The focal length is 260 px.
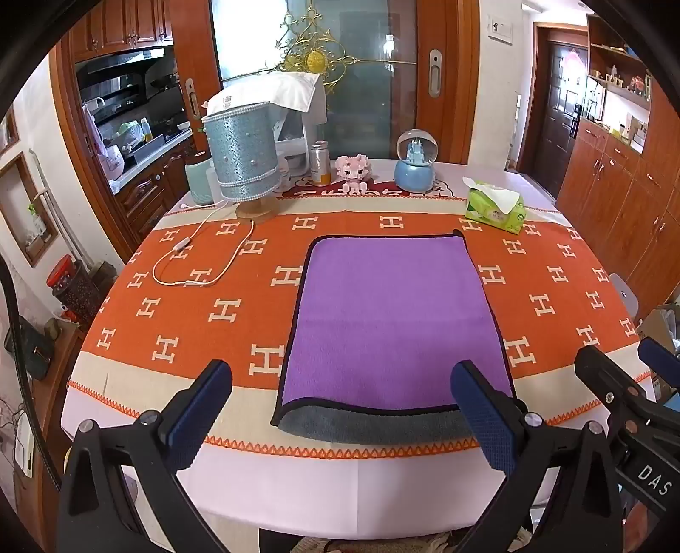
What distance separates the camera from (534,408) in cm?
24.1

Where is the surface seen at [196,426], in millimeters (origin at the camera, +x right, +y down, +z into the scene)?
(-50, 48, 72)

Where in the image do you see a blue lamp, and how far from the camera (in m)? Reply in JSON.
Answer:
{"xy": [242, 159], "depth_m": 0.411}

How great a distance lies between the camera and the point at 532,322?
32.6cm

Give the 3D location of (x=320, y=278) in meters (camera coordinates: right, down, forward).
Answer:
(-0.027, -0.015, 0.402)

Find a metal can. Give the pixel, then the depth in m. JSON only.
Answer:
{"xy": [319, 163], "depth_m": 0.588}

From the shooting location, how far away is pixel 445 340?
0.320m

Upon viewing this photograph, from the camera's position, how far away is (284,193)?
2.027 ft

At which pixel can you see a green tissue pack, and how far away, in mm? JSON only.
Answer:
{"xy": [495, 204], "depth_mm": 443}

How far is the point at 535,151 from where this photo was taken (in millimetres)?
2250

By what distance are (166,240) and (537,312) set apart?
77.8cm

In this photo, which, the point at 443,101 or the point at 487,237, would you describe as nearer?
the point at 487,237

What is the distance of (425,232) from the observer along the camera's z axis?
47.9 centimetres

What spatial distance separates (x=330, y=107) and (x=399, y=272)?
2.020 ft

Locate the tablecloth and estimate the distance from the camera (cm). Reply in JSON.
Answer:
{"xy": [178, 306], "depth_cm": 38.5}

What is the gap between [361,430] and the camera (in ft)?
0.801

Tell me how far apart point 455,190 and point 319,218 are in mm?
370

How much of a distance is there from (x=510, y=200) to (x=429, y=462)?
502 millimetres

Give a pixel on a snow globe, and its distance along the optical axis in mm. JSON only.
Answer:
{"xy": [415, 159], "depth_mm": 545}

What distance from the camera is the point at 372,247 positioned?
17.57 inches

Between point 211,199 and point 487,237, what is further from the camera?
point 211,199

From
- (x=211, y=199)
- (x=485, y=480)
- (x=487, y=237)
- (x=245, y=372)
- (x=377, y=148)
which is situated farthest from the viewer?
(x=377, y=148)
